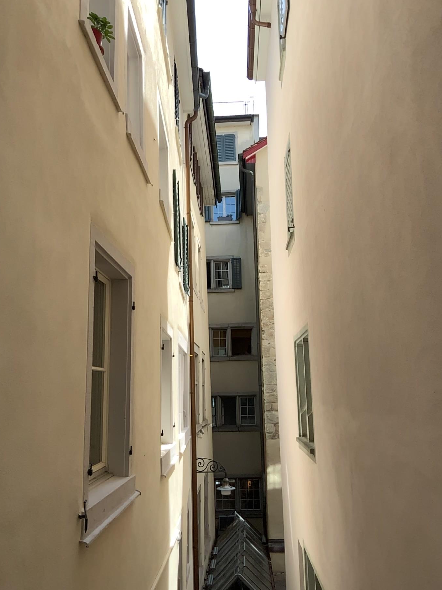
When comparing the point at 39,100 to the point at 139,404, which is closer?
the point at 39,100

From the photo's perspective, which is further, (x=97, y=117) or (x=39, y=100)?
(x=97, y=117)

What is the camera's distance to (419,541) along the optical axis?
7.36ft

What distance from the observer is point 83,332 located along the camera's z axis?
2947mm

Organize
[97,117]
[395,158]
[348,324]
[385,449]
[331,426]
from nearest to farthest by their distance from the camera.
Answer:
[395,158], [385,449], [97,117], [348,324], [331,426]

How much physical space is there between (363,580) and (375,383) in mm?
1360

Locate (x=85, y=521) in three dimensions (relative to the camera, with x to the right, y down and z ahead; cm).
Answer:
(-76, 128, 294)

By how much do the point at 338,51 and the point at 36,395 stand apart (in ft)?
9.59

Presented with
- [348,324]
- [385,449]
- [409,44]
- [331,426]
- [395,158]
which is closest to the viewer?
[409,44]

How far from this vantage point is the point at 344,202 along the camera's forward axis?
3.59m

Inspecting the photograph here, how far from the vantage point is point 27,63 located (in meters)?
2.15

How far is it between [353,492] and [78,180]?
2696 millimetres

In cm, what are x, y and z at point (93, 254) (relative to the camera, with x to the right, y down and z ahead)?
(-81, -26, 332)

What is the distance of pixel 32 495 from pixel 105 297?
6.83 feet

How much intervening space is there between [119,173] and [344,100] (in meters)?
1.67

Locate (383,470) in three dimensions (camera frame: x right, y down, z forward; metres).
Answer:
(0.88, 0.96, 2.82)

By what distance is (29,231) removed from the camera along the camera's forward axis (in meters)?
2.17

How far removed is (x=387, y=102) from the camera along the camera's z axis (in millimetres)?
2522

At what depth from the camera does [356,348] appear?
3361mm

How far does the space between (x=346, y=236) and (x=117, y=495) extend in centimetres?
231

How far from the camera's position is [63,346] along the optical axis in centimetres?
257

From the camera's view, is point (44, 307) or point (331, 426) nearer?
point (44, 307)

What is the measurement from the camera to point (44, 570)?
7.31 feet
